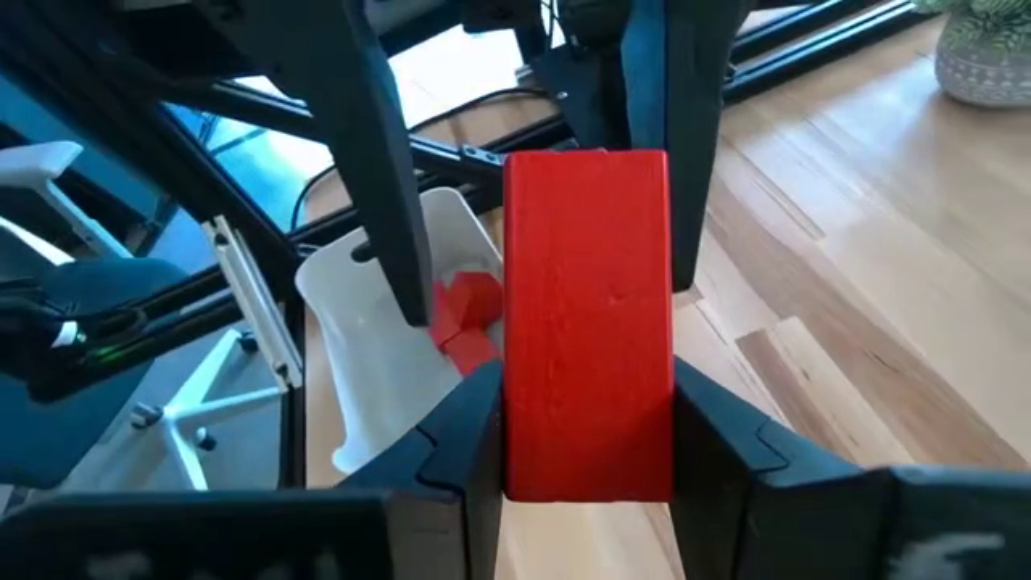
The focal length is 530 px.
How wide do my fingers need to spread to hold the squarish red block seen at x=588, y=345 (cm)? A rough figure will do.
3 centimeters
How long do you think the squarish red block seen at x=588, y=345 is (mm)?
60 millimeters
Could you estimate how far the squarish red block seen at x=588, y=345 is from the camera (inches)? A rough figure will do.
4 inches
